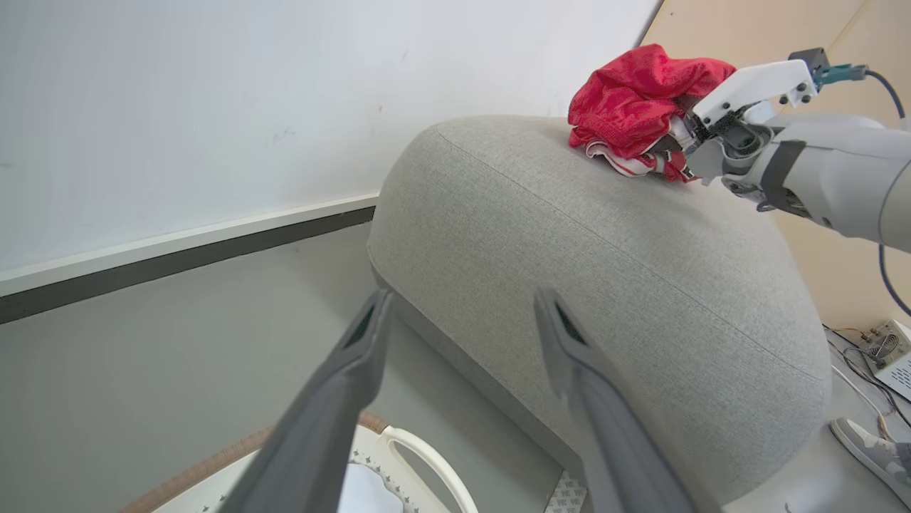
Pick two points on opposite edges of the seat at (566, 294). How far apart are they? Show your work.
Physical span ~ 53.1 cm
Endpoints: (375, 213), (826, 406)
Span in pixels = sqrt((826 - 375)**2 + (406 - 213)**2) = 491 px
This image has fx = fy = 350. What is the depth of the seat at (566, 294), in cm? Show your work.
Distance = focal length * physical span / span in pixels = 350 * 53.1 / 491 = 37.9 cm
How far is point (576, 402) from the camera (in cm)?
7.5
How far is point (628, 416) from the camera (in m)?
0.06
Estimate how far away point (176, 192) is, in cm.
46.0
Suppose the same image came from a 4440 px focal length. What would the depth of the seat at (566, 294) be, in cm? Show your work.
Distance = focal length * physical span / span in pixels = 4440 * 53.1 / 491 = 480.2 cm
